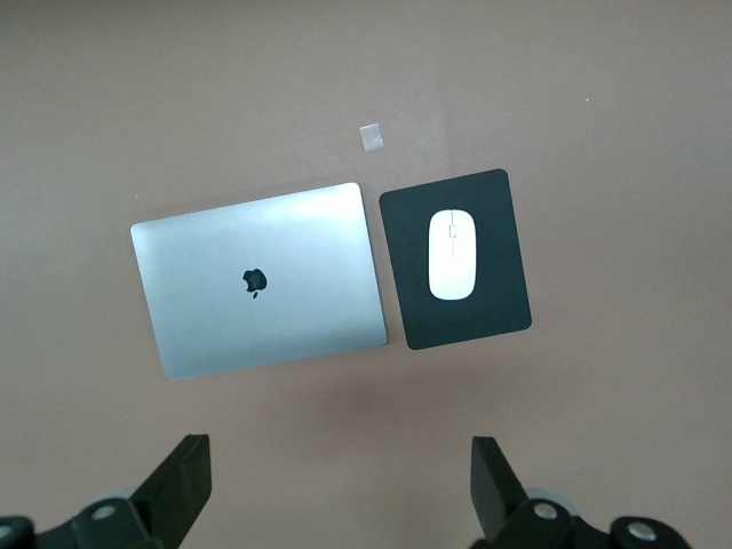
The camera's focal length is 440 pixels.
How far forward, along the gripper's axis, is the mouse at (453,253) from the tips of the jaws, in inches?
Something like 15.8 in.
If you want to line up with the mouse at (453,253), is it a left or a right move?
right
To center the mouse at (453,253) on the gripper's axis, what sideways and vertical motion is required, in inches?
Go 4.5 in right and 2.4 in up.
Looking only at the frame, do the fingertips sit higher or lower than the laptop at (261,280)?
In the frame, the fingertips appear lower than the laptop at (261,280).
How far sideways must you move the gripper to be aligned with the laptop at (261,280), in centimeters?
Something like 12.9 cm left.
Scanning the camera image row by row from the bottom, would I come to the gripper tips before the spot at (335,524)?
No.
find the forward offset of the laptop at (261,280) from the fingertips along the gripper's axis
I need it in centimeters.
40.7 cm from the fingertips.
